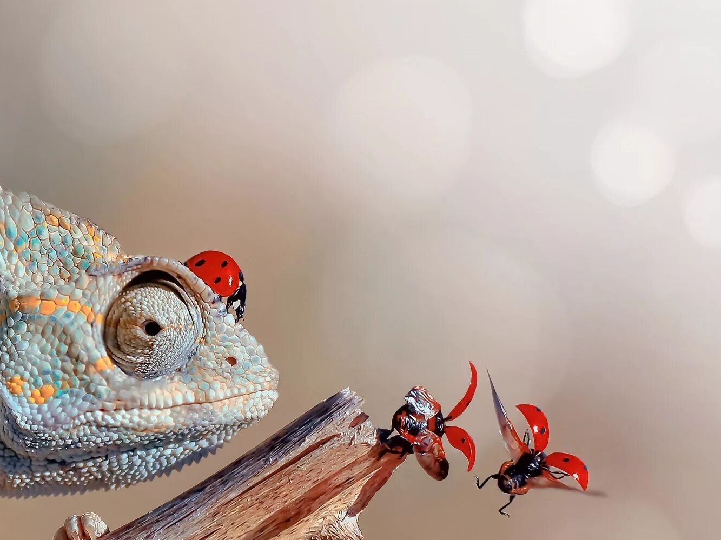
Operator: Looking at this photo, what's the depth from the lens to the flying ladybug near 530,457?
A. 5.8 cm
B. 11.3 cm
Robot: B
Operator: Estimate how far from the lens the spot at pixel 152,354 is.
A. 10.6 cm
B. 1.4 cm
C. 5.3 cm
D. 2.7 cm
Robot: A
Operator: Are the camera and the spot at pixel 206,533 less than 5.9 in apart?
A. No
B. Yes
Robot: B
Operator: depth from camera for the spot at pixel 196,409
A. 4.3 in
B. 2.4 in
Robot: A
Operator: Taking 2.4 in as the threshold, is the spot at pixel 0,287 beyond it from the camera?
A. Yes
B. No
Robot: A
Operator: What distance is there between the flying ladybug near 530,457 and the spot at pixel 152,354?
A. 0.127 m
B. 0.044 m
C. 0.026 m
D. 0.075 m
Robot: B
